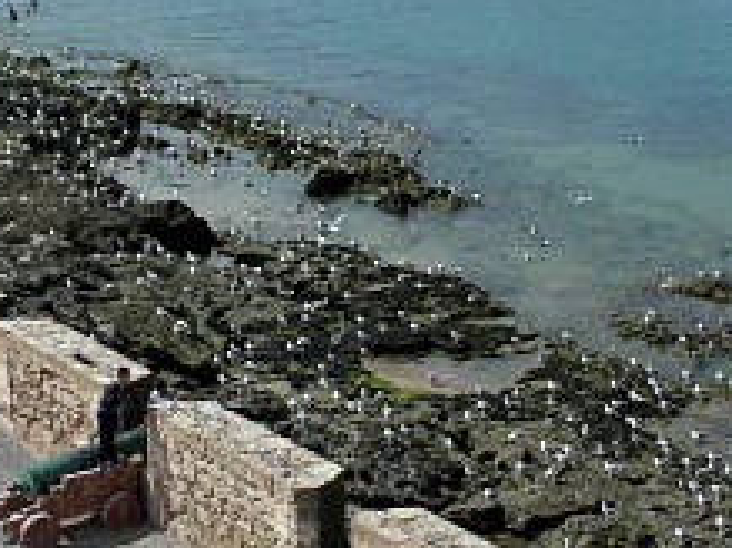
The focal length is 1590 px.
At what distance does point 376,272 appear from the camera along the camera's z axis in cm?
2123

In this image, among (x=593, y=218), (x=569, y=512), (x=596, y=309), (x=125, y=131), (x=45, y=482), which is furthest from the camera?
(x=125, y=131)

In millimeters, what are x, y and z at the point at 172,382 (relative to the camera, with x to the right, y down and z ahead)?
(-2030, 1133, 16833)

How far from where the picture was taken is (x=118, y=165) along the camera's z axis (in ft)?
89.0

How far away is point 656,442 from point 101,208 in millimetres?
10063

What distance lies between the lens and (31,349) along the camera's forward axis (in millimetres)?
12459

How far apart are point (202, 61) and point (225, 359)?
1935 centimetres

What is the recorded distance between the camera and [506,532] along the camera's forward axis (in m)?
14.1

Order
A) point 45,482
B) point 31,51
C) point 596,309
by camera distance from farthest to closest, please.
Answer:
point 31,51 > point 596,309 > point 45,482

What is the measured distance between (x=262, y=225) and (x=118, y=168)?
14.0 feet

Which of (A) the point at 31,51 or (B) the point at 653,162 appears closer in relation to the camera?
(B) the point at 653,162

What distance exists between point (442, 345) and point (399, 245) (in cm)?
430

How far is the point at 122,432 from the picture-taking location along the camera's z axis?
1170cm

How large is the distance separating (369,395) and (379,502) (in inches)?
112

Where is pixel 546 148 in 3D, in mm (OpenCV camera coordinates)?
(3256, -2261, 28421)

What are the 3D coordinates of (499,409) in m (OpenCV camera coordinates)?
(1.41, 1.42, 16.78)

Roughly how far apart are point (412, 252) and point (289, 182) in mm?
4239

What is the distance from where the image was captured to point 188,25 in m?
40.8

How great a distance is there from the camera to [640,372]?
18014 millimetres

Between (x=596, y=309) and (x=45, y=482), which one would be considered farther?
(x=596, y=309)

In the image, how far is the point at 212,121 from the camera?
29756 mm

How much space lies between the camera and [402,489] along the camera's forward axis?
14593mm

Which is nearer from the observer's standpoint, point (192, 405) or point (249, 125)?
point (192, 405)
